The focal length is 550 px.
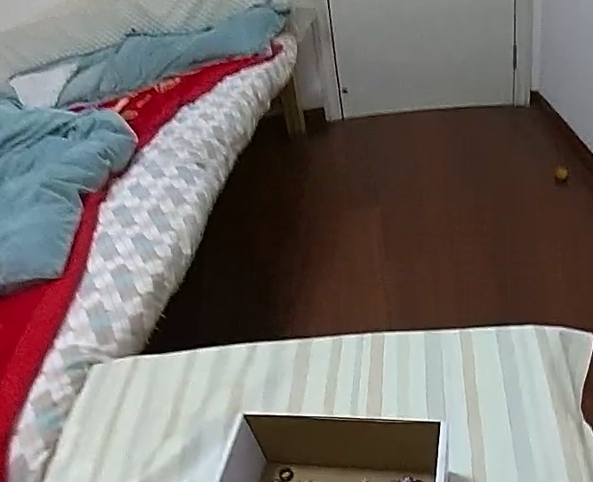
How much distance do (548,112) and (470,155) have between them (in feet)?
1.673

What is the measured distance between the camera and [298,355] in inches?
23.99

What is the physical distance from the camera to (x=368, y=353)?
1.922 ft

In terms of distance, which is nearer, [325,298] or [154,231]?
[154,231]

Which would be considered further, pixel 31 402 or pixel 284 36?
pixel 284 36

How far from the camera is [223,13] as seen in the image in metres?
2.165

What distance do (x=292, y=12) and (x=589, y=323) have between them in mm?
1697

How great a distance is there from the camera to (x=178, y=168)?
1.137 m

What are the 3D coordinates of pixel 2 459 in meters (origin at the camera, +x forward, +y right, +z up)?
(0.535, -0.355, -0.211)

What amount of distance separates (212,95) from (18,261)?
2.902 feet

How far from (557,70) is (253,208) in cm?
131.5

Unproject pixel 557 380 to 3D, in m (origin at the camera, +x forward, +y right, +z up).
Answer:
(0.496, 0.263, -0.135)

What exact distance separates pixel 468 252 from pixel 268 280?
568 millimetres

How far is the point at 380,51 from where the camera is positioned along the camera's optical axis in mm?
2368

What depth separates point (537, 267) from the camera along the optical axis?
1.371 metres

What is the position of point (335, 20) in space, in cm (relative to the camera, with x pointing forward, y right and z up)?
(230.4, 11.1, 98.6)

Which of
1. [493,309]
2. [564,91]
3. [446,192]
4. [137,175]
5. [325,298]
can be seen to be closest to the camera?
[137,175]

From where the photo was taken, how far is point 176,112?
1.473 metres

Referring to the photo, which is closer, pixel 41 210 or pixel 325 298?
pixel 41 210

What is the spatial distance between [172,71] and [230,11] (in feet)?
1.368

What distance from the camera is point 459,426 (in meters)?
0.476

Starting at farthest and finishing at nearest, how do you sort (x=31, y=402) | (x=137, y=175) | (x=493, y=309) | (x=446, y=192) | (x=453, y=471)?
(x=446, y=192) > (x=493, y=309) > (x=137, y=175) > (x=31, y=402) > (x=453, y=471)

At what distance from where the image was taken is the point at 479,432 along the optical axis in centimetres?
46.4
